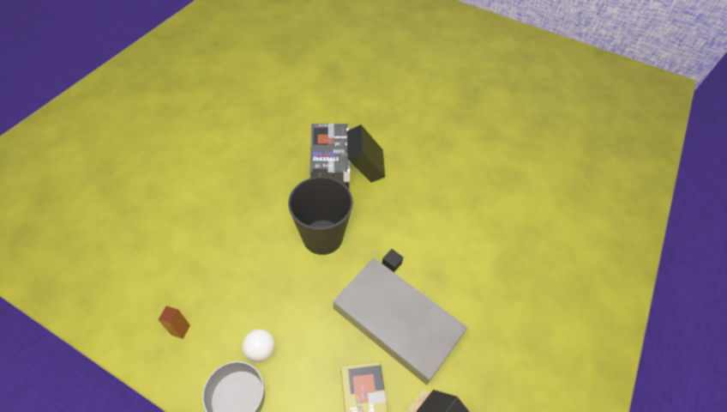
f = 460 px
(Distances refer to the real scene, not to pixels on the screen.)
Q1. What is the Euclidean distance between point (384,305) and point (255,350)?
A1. 17.3 centimeters.

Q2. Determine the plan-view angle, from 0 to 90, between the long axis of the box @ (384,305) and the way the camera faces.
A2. 54 degrees.

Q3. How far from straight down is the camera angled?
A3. 35 degrees.

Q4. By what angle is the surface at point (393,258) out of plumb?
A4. 89 degrees.

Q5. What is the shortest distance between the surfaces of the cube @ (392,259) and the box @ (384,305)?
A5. 0.9 centimeters.

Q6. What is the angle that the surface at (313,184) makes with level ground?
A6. 81 degrees.

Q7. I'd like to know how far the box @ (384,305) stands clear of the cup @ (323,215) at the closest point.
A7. 5.3 centimeters.

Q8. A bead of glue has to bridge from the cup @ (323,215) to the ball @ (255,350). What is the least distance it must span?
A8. 13.3 centimeters.

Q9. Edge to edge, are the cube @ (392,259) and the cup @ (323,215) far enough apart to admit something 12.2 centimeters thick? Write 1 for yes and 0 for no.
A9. 0

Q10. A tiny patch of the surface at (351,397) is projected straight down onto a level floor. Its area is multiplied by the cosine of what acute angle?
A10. 0 degrees.

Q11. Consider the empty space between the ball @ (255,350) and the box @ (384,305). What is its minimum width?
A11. 8.9 centimeters.

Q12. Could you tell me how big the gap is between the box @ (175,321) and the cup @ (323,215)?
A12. 18.0 centimeters.

